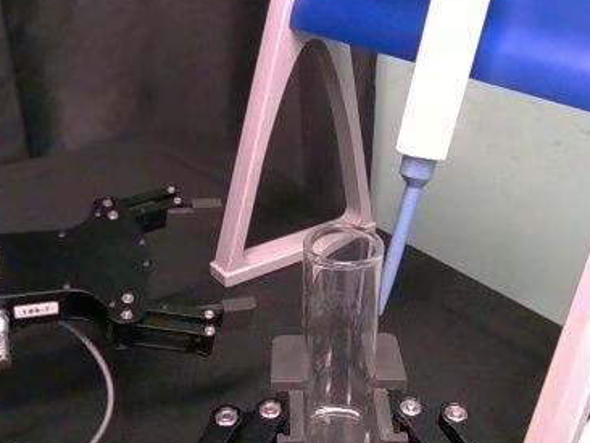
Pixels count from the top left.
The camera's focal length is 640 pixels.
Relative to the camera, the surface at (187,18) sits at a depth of 76.4 cm.
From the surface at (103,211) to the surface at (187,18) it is 47.3 cm.
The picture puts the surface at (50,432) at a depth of 38.4 cm.
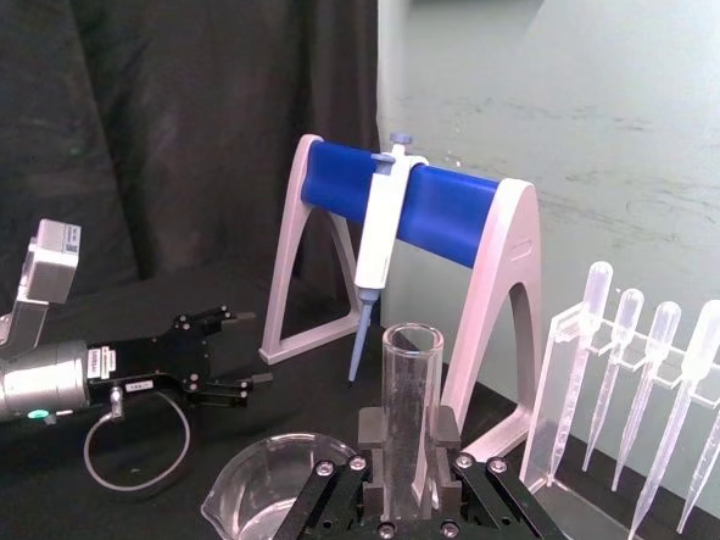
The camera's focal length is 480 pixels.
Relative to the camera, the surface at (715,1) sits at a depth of 52.8 cm.
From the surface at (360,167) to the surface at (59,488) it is 40.5 cm.
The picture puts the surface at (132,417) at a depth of 51.4 cm.
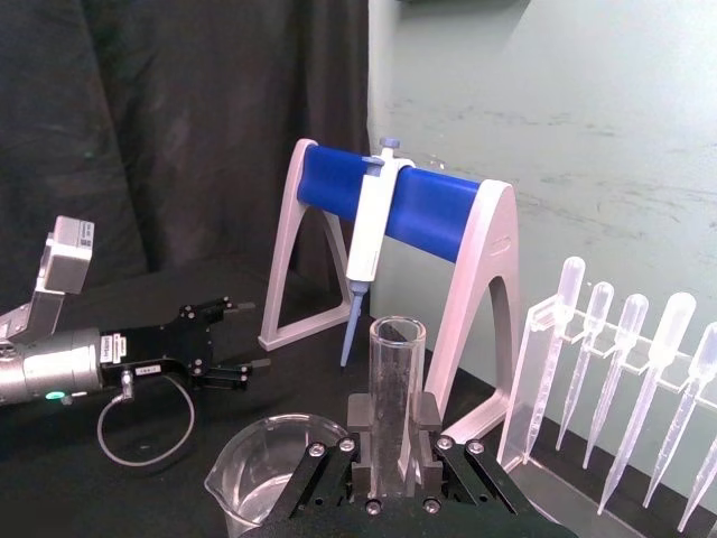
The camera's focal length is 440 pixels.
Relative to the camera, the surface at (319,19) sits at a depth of 80.2 cm.
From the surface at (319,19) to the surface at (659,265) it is 69.7 cm.
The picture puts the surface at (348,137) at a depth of 90.6 cm.
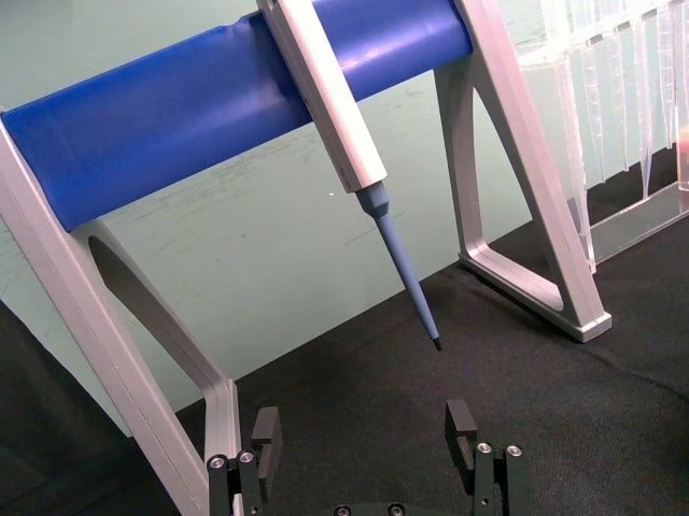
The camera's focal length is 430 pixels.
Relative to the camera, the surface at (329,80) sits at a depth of 21.7 cm.
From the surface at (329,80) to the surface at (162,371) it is 62.5 cm.
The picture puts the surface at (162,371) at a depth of 69.1 cm.
